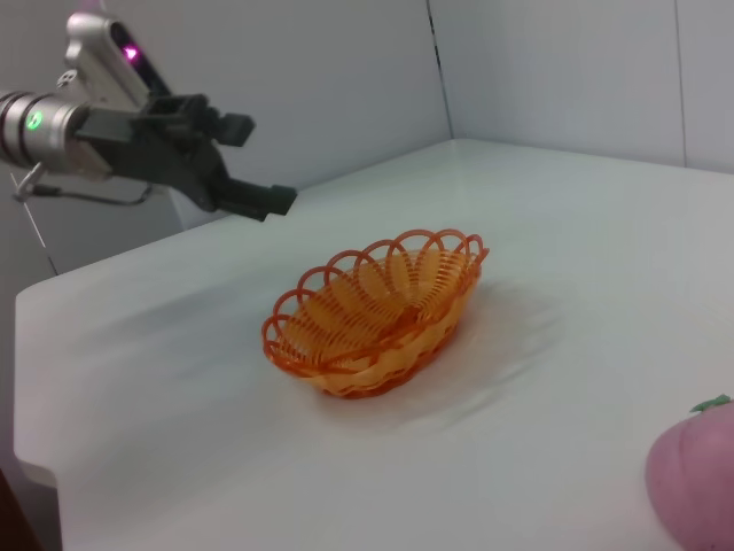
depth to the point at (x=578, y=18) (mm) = 693
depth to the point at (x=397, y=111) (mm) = 948
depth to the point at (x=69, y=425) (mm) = 469
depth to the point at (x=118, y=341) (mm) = 586
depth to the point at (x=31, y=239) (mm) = 1142
